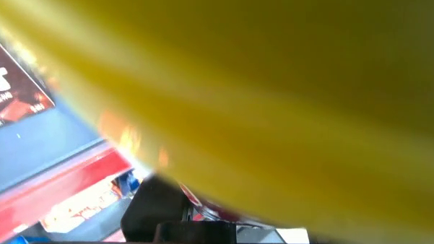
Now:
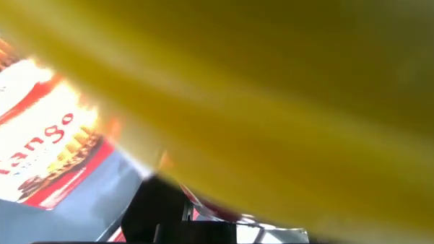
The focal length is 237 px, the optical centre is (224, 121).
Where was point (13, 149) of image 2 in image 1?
out of view
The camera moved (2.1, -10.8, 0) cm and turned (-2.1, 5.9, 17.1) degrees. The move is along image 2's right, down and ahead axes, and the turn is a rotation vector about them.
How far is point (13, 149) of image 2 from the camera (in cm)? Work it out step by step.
Same point in image 1: out of view, so can't triangulate
Depth by eye ≈ 18.1 cm
